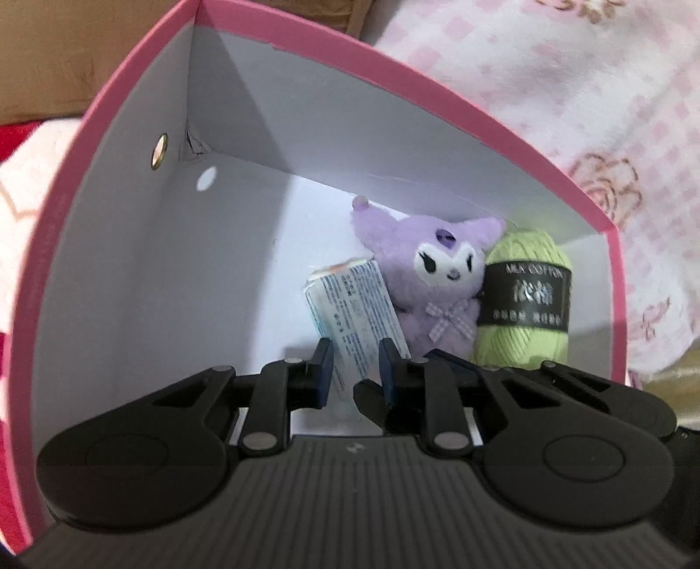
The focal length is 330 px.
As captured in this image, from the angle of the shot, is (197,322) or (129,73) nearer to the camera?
(129,73)

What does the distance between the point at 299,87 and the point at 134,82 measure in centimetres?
7.2

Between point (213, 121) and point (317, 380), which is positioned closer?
point (317, 380)

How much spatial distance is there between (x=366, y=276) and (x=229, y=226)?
82mm

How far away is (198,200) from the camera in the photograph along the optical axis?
0.169 meters

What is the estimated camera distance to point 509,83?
0.151 m

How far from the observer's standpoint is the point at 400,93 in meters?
0.119

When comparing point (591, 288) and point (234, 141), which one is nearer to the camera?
point (234, 141)

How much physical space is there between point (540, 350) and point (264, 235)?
17.9 cm

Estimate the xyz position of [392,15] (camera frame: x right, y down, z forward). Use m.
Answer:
(0.024, -0.156, 0.155)

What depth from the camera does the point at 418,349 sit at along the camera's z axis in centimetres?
18.3

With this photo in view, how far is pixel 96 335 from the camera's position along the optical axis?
0.311 ft

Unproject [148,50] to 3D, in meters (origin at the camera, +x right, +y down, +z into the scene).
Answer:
(-0.063, -0.067, 0.068)

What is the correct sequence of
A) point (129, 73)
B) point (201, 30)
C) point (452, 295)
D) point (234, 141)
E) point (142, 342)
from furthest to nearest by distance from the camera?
point (452, 295) → point (234, 141) → point (142, 342) → point (201, 30) → point (129, 73)

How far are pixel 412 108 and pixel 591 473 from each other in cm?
14.0

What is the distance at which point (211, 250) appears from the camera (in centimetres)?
16.8

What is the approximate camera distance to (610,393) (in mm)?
110

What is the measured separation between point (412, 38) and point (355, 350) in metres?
0.181

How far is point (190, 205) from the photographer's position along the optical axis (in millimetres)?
166

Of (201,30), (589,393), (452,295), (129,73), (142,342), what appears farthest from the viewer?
(452,295)

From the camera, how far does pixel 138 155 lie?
0.101 meters

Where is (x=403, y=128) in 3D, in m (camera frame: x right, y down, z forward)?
(0.023, -0.066, 0.141)

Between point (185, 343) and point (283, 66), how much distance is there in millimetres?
140
